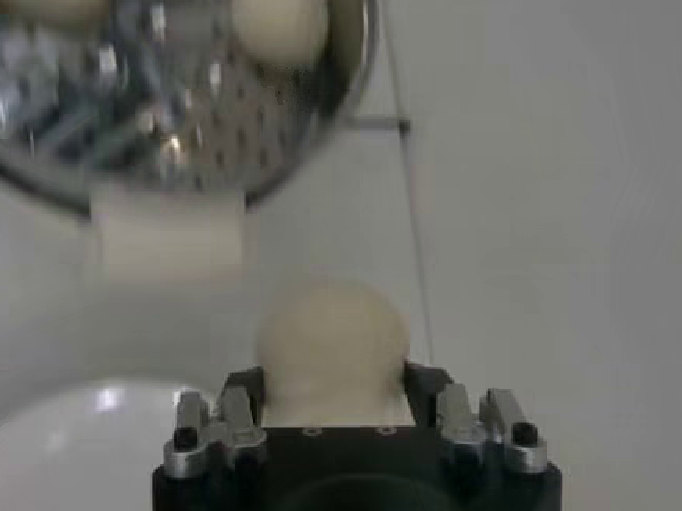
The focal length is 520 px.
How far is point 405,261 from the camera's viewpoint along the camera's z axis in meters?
0.598

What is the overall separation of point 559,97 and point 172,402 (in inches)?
17.24

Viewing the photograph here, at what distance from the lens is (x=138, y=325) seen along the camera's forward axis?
0.449 m

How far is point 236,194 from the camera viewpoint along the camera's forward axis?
0.304 m

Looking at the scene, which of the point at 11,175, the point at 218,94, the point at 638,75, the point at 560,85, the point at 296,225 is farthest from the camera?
the point at 296,225

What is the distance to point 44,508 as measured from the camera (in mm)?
385

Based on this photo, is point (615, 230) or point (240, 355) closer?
point (615, 230)

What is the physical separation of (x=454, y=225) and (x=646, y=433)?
26.3 centimetres

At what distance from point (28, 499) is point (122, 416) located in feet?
0.291

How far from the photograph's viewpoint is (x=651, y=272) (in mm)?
400

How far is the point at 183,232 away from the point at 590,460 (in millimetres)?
379

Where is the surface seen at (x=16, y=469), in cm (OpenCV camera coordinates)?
(-25.0, 16.5, 37.9)

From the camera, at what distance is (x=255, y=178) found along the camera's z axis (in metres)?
0.317

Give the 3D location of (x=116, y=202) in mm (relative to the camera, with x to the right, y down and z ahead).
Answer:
(-121, -28, 270)

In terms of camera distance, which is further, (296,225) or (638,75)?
(296,225)

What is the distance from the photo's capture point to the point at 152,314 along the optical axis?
456 millimetres

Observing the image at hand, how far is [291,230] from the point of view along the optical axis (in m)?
0.538

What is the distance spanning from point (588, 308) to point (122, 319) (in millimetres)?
400

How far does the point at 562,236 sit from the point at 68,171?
39.4cm

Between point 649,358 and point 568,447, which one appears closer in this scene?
point 649,358

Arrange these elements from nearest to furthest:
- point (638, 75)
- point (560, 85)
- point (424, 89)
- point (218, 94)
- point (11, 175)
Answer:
point (11, 175)
point (218, 94)
point (638, 75)
point (560, 85)
point (424, 89)

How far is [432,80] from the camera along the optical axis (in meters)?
0.609

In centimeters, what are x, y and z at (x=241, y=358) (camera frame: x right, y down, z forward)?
(-9.5, 9.9, 48.7)
